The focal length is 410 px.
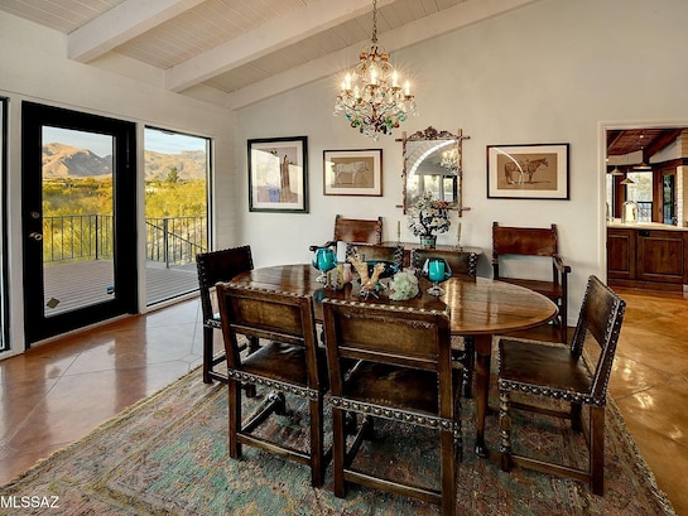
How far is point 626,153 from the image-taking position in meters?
10.2

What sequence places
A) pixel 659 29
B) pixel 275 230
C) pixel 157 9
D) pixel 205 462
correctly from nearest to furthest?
pixel 205 462 < pixel 157 9 < pixel 659 29 < pixel 275 230

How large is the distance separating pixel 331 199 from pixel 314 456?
3740 millimetres

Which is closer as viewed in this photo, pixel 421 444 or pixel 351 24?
pixel 421 444

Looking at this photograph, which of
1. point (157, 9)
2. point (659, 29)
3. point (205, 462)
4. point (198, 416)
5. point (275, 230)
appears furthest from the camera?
point (275, 230)

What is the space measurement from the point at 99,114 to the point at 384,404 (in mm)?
3893

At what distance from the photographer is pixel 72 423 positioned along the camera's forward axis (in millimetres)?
2406

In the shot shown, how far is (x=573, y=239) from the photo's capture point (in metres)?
4.16

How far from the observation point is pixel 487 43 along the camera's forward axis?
4.28 metres

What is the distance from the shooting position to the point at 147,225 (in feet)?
15.1

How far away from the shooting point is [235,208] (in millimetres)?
5790

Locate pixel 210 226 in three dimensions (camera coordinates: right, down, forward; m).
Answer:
(-1.79, -0.42, 5.53)

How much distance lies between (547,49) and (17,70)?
4.72m

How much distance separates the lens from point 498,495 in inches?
69.8

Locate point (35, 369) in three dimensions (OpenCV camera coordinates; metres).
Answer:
(-2.32, 0.84, 3.15)

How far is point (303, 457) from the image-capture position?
186 cm

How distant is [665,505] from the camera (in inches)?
66.2

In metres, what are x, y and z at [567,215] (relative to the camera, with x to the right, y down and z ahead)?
(2.30, -0.44, 4.16)

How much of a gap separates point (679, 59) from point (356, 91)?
311 cm

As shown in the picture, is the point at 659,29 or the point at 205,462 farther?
the point at 659,29

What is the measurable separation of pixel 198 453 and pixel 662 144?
10.6 m

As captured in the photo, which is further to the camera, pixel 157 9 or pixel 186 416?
pixel 157 9

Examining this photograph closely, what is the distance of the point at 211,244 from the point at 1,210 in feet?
7.94
